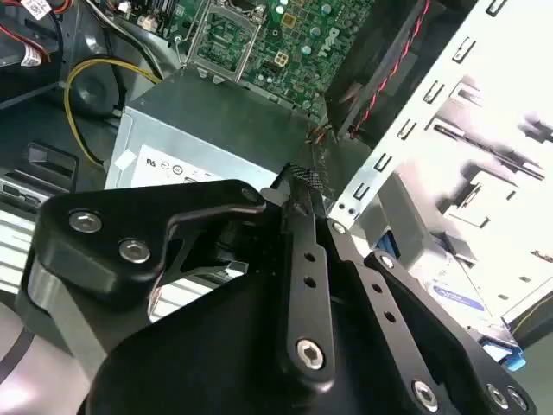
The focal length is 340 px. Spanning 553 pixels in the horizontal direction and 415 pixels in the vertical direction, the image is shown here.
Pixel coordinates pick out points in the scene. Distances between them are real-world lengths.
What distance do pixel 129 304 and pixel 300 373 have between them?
0.127 ft

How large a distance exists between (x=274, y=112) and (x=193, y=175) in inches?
4.84

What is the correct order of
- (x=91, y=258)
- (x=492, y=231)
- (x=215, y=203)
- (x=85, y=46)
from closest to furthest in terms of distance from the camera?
(x=91, y=258), (x=215, y=203), (x=85, y=46), (x=492, y=231)

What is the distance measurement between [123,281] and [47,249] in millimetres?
18

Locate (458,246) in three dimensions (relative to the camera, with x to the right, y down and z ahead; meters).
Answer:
(0.216, 0.050, 0.402)

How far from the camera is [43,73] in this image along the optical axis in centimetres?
29.1

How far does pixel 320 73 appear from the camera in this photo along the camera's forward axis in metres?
0.317

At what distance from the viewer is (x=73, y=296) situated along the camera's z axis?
70 mm

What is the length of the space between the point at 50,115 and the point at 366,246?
374 mm

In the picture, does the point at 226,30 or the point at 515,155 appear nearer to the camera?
the point at 226,30

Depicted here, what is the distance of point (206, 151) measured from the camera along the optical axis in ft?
0.694

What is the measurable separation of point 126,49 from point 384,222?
0.315 meters

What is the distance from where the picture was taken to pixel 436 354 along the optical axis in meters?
0.095

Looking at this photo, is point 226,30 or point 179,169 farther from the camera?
point 226,30

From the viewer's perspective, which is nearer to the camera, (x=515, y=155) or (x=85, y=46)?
(x=85, y=46)

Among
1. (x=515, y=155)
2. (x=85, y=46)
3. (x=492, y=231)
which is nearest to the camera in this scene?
(x=85, y=46)

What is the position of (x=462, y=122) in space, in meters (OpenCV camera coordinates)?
(0.190, -0.084, 0.344)

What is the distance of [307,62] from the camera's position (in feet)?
1.023

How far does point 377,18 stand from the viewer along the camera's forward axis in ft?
0.760

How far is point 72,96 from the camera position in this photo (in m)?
0.334

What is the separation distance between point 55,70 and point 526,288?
62.2 cm

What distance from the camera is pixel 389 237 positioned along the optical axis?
0.370 m

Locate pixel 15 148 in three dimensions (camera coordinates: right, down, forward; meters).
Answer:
(-0.195, -0.042, 0.253)
